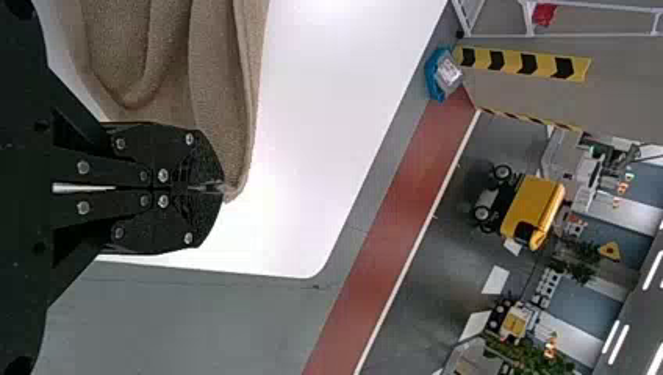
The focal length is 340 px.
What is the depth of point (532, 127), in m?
4.711
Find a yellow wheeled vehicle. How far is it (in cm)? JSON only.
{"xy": [518, 205], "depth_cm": 366.8}
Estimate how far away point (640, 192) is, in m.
10.275
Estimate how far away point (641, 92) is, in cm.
178.0
